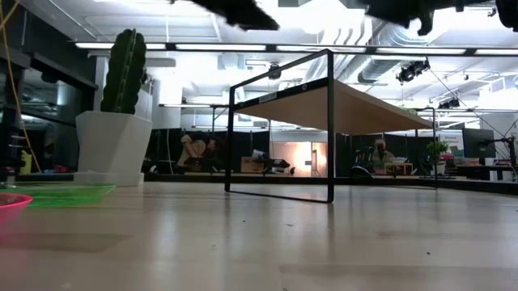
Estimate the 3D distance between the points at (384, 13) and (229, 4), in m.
0.269
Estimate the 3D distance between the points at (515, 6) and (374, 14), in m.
0.185
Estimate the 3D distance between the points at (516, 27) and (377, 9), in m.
0.194
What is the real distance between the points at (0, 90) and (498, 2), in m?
0.762
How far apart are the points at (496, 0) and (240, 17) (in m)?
0.389
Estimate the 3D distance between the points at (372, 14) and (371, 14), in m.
0.004
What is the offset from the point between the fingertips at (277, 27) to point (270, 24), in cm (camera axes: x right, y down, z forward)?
-1.2, -0.1, -0.7
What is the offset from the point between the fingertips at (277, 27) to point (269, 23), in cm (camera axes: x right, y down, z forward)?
-1.5, -0.3, -0.7
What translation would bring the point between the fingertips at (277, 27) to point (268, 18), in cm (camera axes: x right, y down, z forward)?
-1.7, -1.1, -1.1
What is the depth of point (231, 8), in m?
0.456
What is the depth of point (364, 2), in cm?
43.6
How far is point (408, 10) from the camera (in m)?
0.438
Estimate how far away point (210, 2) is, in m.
0.408
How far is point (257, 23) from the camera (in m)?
0.477
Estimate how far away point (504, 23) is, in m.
0.387
